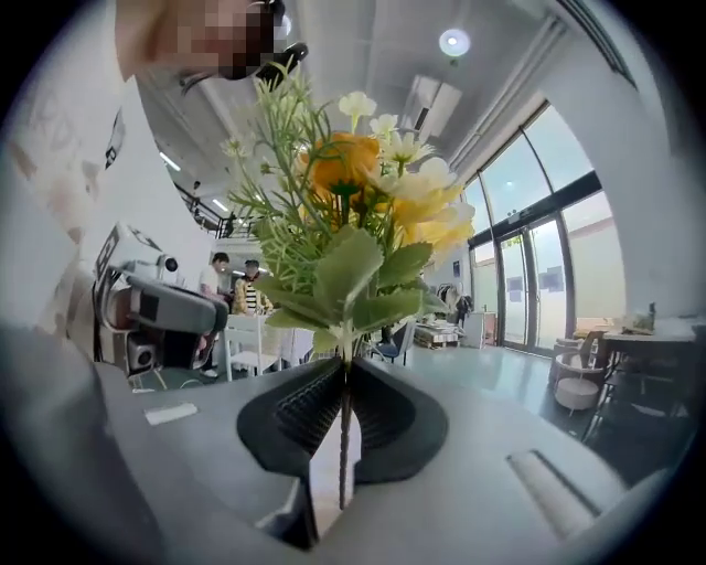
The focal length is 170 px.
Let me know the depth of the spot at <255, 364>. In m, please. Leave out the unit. 1.16
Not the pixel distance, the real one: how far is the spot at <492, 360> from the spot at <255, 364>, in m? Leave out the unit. 3.41
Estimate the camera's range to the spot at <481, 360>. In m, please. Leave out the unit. 2.25
